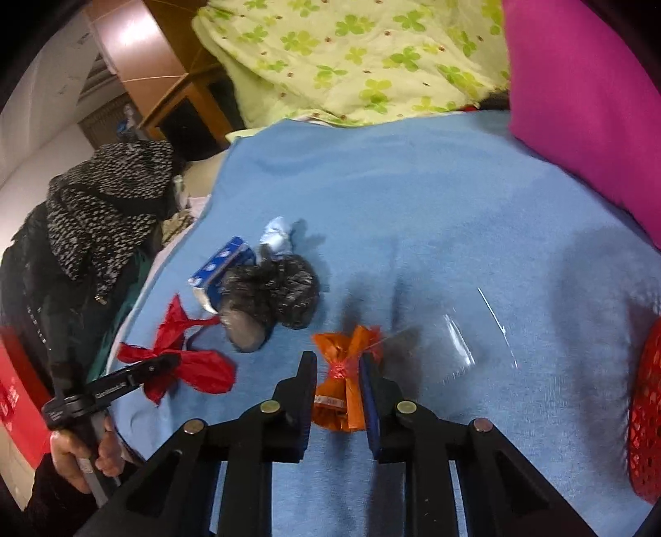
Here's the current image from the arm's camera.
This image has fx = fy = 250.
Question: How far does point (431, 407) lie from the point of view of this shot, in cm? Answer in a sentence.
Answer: From the viewpoint of this photo, point (431, 407) is 14cm away.

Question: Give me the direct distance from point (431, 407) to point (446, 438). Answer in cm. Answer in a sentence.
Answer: A string stretched from point (431, 407) to point (446, 438) would measure 8cm.

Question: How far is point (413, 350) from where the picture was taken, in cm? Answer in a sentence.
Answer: Point (413, 350) is at a depth of 17cm.

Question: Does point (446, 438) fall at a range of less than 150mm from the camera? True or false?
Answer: True

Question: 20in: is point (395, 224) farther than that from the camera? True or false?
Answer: False

